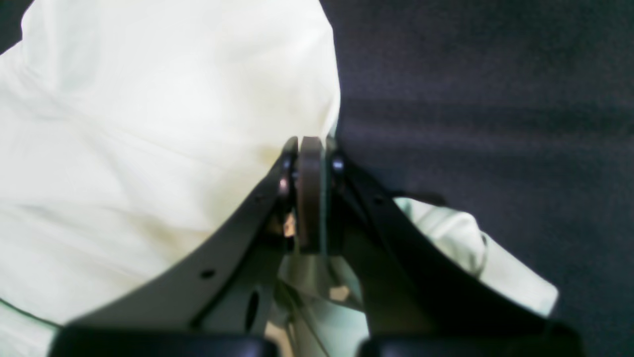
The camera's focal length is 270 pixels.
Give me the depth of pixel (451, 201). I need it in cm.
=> Close to 13.5 centimetres.
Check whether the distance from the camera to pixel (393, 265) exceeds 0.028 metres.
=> yes
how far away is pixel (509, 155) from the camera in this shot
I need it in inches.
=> Estimated at 5.0 inches.
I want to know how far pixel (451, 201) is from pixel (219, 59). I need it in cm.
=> It comes to 13.4 centimetres.
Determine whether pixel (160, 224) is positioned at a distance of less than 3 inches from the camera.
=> no
